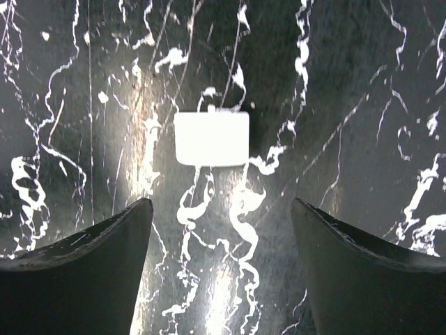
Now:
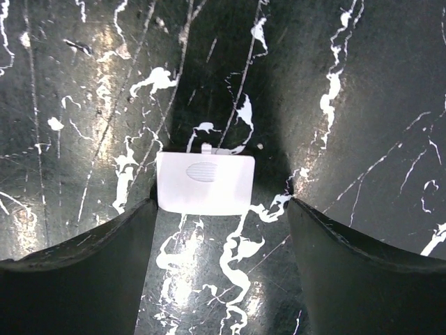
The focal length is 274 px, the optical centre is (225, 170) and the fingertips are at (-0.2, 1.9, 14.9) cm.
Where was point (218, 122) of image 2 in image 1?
[219, 87]
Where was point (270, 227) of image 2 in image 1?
[269, 179]
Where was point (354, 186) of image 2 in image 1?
[335, 136]
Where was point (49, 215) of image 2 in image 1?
[95, 174]
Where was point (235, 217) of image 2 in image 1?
[239, 168]
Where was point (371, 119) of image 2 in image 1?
[339, 76]
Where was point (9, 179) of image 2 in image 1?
[69, 143]
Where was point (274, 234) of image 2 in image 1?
[273, 185]
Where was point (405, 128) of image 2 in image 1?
[368, 82]
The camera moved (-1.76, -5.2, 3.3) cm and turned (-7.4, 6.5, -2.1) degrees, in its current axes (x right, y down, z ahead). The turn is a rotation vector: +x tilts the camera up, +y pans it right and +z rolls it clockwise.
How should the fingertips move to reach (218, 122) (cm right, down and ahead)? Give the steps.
Same point in image 1: (219, 87)
Lens distortion: small
Corrected for the turn = (219, 87) rotated by (7.4, -6.5, 2.1) degrees = (190, 45)
Disparity in y = 45 - 122 = -77 px
Pixels from centre = 45 - 170 = -125 px
Depth = (focal length · move down - pixels from centre · move ahead) / disparity = (274 · (-5.2) - (-125) · 3.3) / (-77) = (-1424.8 - (-412.5)) / (-77) = -1012.3 / (-77) = 13.1 cm
Right of the camera = (x - centre x) · depth / focal length = (218 - 225) · 13.1 / 274 = -0.3 cm
Down from the camera = (y - centre y) · depth / focal length = (122 - 170) · 13.1 / 274 = -2.3 cm
From the fingertips = (right, down, depth) - fingertips = (-0.3, -2.3, 13.1) - (-0.2, 1.9, 14.9) = (-0.1, -4.2, -1.8) cm
Would closing now pinch that exact spot? no
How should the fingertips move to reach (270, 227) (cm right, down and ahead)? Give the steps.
Same point in image 1: (269, 179)
Lens distortion: small
Corrected for the turn = (269, 179) rotated by (7.4, -6.5, 2.1) degrees = (238, 145)
Disparity in y = 145 - 227 = -82 px
Pixels from centre = 145 - 170 = -25 px
Depth = (focal length · move down - pixels from centre · move ahead) / disparity = (274 · (-5.2) - (-25) · 3.3) / (-82) = (-1424.8 - (-82.5)) / (-82) = -1342.3 / (-82) = 16.4 cm
Right of the camera = (x - centre x) · depth / focal length = (270 - 225) · 16.4 / 274 = 2.7 cm
Down from the camera = (y - centre y) · depth / focal length = (227 - 170) · 16.4 / 274 = 3.4 cm
From the fingertips = (right, down, depth) - fingertips = (2.7, 3.4, 16.4) - (-0.2, 1.9, 14.9) = (2.9, 1.5, 1.5) cm
Would closing now pinch that exact spot? no
